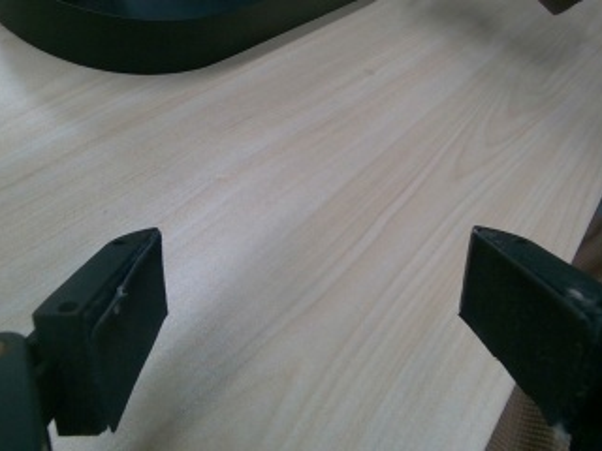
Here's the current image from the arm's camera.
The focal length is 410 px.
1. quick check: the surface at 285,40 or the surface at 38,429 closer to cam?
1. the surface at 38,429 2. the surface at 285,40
1
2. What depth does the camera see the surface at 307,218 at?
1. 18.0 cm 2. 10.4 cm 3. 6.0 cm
1
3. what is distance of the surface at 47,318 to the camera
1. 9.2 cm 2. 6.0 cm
2
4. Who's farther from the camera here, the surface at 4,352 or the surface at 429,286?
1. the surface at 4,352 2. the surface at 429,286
2
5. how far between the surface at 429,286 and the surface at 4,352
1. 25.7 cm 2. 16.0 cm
2
